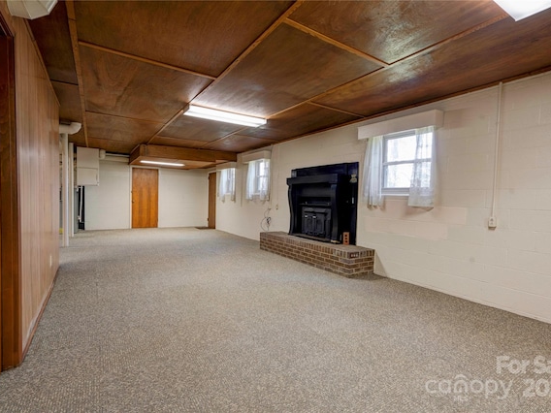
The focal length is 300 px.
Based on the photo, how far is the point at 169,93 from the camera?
11.5 feet

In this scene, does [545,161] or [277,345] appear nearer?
[277,345]

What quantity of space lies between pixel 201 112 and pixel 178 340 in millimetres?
2910

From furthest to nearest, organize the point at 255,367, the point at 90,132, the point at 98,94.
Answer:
the point at 90,132 → the point at 98,94 → the point at 255,367

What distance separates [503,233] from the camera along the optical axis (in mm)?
2901

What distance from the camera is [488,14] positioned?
1.88 metres

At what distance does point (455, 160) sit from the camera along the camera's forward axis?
10.9 feet

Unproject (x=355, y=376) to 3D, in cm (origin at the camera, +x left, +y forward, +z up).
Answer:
(-48, 179, -102)

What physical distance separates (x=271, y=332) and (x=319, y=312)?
593 millimetres

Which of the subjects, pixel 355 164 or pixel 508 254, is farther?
pixel 355 164

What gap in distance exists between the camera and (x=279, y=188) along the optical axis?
6.42 m

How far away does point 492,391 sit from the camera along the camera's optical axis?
166 cm

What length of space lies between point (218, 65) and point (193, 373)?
2.45 metres

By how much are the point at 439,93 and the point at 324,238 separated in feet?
8.71

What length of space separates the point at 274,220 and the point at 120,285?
11.8 ft

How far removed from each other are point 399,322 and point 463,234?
1367 millimetres

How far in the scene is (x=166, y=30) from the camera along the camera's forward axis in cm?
218

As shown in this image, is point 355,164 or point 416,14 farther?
point 355,164

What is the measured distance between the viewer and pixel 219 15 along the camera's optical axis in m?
1.98

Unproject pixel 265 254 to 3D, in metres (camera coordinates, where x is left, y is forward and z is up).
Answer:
(0.18, 5.55, -0.88)

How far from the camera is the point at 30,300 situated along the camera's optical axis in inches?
89.5

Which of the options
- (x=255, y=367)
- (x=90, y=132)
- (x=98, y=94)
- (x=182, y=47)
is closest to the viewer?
(x=255, y=367)

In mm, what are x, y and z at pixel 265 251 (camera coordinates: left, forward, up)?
(187, 5831, -870)
